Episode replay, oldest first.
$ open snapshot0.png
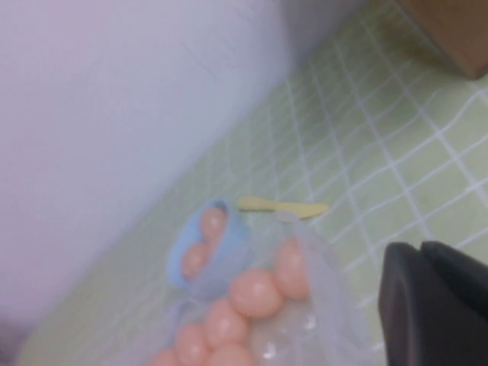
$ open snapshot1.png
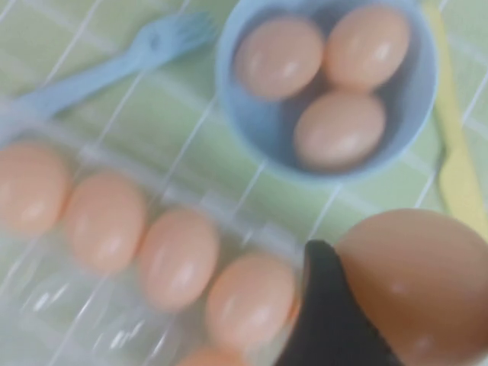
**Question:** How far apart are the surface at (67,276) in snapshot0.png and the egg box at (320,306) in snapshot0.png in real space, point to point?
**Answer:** 85.2 centimetres

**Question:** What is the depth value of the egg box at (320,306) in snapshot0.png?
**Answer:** 30.8 centimetres

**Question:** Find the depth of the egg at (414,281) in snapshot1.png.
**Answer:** 10.6 centimetres

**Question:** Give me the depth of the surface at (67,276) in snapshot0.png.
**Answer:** 103.3 centimetres

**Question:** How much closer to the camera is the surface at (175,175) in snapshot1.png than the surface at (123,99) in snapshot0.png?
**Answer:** 47.7 centimetres

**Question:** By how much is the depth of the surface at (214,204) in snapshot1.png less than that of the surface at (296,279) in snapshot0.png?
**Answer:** 9.8 centimetres

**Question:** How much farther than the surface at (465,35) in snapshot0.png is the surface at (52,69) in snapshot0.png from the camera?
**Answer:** 36.3 centimetres

